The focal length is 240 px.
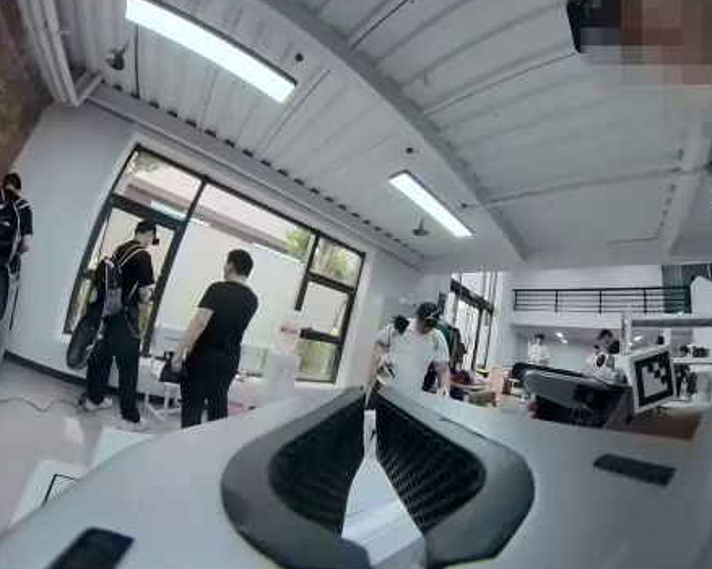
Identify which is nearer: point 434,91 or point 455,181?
point 434,91

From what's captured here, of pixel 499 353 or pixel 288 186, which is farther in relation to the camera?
pixel 499 353

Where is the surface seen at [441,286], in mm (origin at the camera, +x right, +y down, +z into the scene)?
(1609, 58, 4474)

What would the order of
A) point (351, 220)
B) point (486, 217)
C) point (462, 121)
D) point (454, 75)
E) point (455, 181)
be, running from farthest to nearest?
1. point (351, 220)
2. point (486, 217)
3. point (455, 181)
4. point (462, 121)
5. point (454, 75)

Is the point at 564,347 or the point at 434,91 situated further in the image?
the point at 564,347

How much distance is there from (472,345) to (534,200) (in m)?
3.00

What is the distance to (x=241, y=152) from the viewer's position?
8.315 ft

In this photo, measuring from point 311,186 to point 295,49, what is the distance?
5.995ft

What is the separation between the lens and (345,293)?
13.324 ft

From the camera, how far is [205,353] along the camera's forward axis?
1.49 m

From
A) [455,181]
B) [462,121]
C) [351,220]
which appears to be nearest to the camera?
[462,121]

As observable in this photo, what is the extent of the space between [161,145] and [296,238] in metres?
2.08

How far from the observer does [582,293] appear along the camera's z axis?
3.44 m

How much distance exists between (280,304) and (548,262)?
3877 millimetres

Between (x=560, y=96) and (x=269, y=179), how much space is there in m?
2.97

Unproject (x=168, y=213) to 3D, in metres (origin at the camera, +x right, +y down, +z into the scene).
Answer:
(-2.186, -0.784, 2.420)

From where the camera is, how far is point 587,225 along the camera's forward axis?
2169 millimetres

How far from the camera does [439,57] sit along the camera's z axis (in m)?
1.10

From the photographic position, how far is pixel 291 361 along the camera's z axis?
2750 millimetres

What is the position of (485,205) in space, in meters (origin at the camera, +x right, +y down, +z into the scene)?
(1.286, -0.780, 2.183)

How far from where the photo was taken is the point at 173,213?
2453mm

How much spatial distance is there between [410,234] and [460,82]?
2628 millimetres

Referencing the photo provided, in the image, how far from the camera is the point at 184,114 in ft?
6.52
